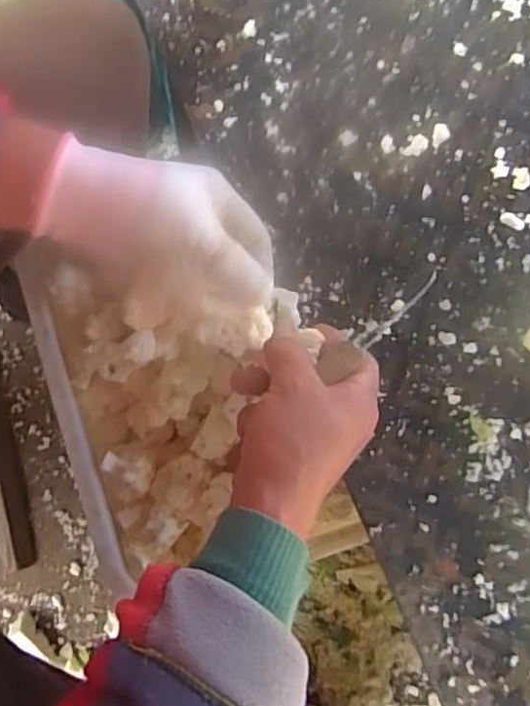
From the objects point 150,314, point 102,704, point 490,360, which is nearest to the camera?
point 102,704

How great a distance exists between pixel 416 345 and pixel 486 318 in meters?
0.051

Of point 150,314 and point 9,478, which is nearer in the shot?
point 150,314

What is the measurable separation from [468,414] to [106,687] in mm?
283

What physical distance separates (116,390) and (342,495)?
0.669ft

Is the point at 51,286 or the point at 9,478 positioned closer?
the point at 51,286

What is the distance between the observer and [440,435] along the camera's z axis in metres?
0.437

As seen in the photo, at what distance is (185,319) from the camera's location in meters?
0.351

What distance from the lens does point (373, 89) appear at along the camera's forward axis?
0.470 meters

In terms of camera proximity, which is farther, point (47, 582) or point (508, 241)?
point (47, 582)

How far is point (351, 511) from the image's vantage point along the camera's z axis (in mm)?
508

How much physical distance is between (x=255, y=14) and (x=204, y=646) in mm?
447

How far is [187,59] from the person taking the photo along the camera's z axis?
0.479m

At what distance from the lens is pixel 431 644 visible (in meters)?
0.420

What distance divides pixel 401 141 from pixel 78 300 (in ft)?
0.937

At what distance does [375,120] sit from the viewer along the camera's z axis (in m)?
0.466

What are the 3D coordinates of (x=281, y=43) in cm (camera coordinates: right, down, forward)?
(1.2, -24.1, 48.0)

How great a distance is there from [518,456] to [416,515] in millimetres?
79

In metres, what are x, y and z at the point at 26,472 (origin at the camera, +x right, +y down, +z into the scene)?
(-0.298, 0.149, 0.771)

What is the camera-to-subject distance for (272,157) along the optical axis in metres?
0.462

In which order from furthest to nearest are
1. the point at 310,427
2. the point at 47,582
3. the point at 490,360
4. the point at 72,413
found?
the point at 47,582 → the point at 72,413 → the point at 490,360 → the point at 310,427

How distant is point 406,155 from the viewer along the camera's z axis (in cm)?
46.5

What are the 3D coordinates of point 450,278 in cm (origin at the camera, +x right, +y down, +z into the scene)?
(12.8, -5.3, 45.0)
